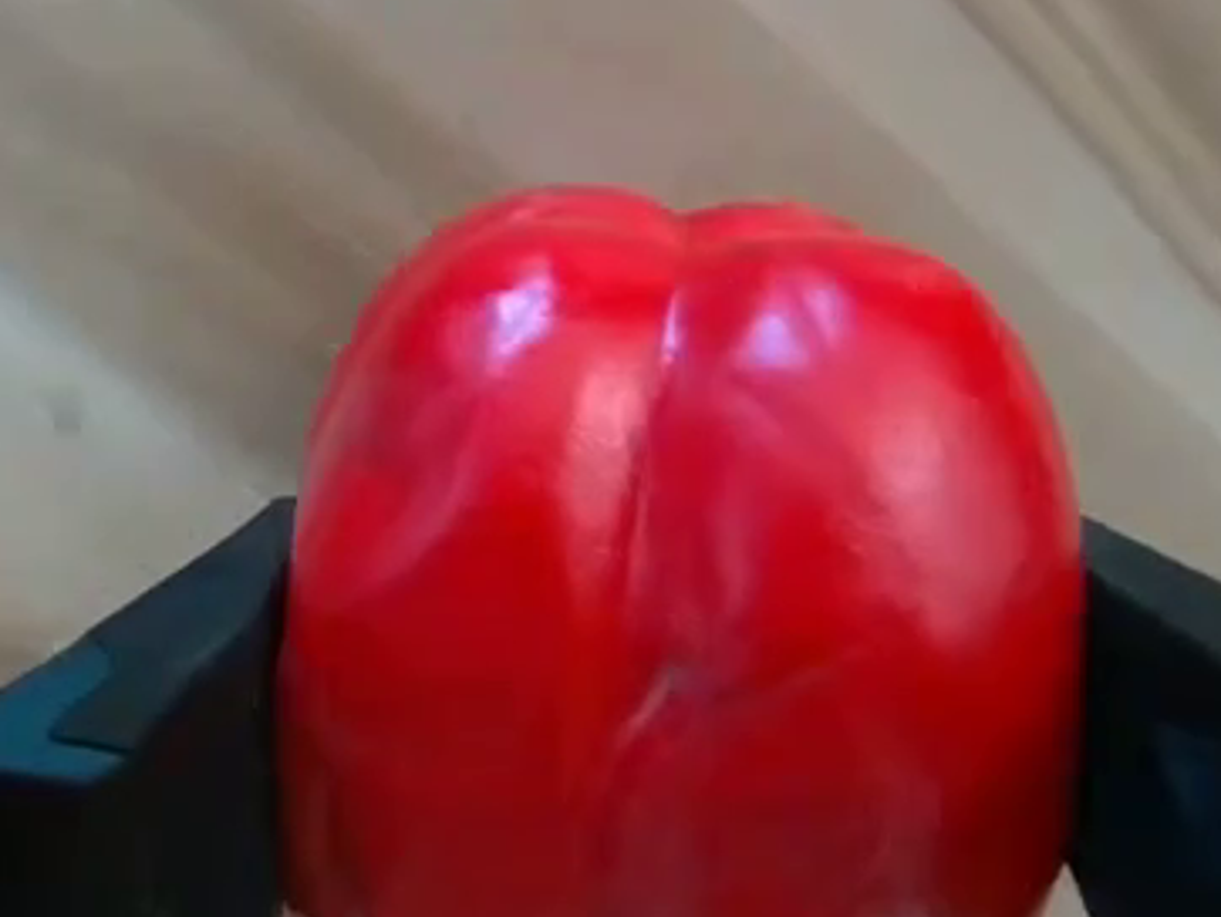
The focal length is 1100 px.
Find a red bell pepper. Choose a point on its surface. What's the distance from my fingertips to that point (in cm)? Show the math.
Where the fingertips would meet: at (696, 548), depth ≈ 10.9 cm
Red bell pepper: at (676, 713), depth ≈ 7.7 cm
Forward = object depth − fingertip depth = 7.7 − 10.9 = -3.2 cm
Right of the fingertips ≈ -0.4 cm
Down from the fingertips ≈ 0.6 cm
Distance = √(forward² + right² + down²) = √((-3.2)² + (-0.4)² + 0.6²) = 3.3 cm
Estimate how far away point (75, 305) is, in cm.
15.0
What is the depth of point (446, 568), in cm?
7.7
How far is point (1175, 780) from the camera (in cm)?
7.8
